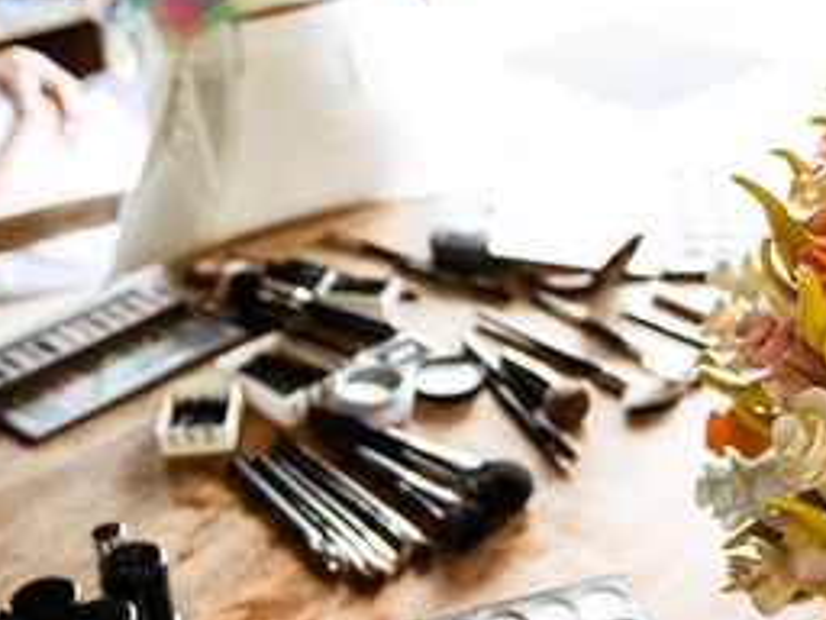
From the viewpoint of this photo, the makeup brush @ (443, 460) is 1.31 m away.
